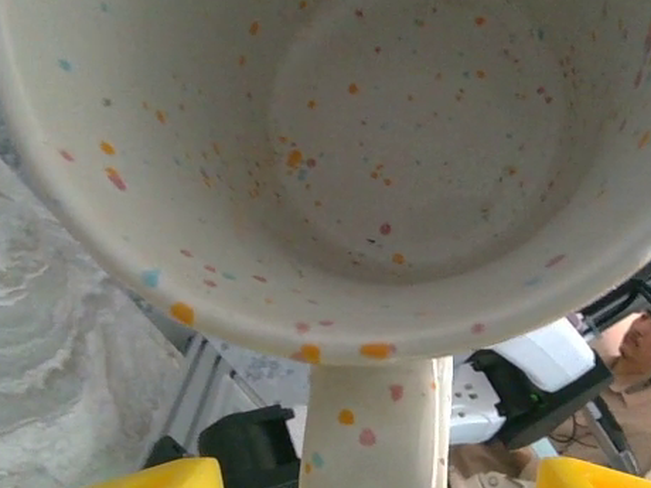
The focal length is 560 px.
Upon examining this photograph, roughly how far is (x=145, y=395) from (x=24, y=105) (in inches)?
21.85

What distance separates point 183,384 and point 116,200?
0.613 m

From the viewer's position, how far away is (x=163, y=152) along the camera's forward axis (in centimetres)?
9.3

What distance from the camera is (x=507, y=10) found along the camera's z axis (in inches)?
5.07

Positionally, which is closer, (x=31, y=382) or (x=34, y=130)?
(x=34, y=130)

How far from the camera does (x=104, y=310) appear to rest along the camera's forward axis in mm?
606

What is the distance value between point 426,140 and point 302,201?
3.3 centimetres

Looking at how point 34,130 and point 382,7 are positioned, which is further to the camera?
point 382,7

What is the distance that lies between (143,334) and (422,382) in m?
0.616

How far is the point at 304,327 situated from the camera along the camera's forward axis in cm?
6.1

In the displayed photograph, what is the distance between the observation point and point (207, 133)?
110mm

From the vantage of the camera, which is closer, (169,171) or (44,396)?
(169,171)

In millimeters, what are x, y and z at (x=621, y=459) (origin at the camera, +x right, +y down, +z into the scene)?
(305, 221, 534)

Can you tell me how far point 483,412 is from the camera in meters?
0.478

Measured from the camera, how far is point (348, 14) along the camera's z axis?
138mm

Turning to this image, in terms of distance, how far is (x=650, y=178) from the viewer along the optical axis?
0.198ft

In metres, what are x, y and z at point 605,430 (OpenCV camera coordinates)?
(0.297, 0.198, 0.554)

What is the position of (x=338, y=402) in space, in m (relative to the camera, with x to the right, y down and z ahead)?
(0.002, 0.021, 0.071)

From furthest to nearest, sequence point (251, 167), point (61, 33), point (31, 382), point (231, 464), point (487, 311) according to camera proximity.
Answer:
point (31, 382) > point (231, 464) > point (251, 167) > point (61, 33) > point (487, 311)

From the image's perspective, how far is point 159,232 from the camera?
7.4 cm

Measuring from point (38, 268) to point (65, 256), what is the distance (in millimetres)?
49

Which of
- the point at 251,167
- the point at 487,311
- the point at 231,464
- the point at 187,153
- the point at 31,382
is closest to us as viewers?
the point at 487,311

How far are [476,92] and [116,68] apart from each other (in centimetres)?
8.1
